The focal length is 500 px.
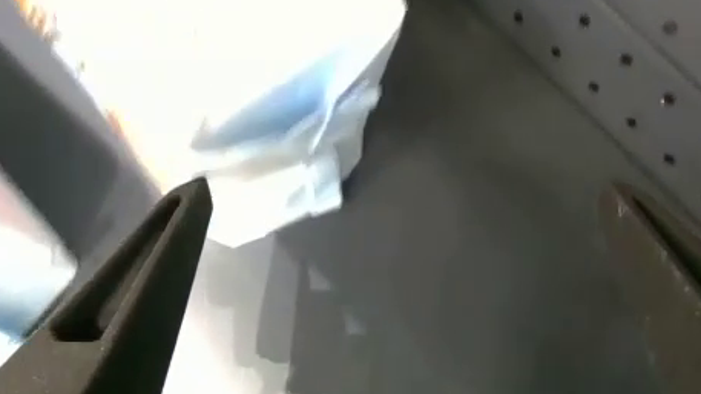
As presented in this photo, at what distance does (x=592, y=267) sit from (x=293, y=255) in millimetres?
141

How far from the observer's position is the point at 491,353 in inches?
8.44

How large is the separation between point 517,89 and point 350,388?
166mm

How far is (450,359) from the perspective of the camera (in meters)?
0.210

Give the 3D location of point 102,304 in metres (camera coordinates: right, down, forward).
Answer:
(-0.044, 0.019, 0.090)

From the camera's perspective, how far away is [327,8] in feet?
0.440

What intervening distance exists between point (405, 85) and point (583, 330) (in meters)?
0.140

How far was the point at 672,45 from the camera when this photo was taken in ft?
0.682

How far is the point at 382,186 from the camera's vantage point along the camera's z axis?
0.228 m

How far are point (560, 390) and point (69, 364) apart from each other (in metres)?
0.200

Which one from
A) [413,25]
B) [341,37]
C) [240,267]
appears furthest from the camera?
[413,25]

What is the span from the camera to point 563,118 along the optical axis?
0.257 m

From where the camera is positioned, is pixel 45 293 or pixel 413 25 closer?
pixel 45 293

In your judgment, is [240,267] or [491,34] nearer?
[240,267]

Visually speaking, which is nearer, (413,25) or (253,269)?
(253,269)

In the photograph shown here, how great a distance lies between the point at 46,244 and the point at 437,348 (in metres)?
0.153

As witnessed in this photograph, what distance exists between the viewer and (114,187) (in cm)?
20.5

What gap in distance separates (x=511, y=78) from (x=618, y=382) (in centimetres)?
15.2

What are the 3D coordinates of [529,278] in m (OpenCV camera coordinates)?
(0.082, 0.037, 0.230)

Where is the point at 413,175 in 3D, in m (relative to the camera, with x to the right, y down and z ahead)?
(0.028, -0.010, 0.234)

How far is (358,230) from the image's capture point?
0.719 ft

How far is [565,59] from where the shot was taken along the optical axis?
249mm

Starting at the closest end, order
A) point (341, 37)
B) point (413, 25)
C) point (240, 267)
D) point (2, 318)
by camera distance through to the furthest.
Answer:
point (341, 37), point (2, 318), point (240, 267), point (413, 25)
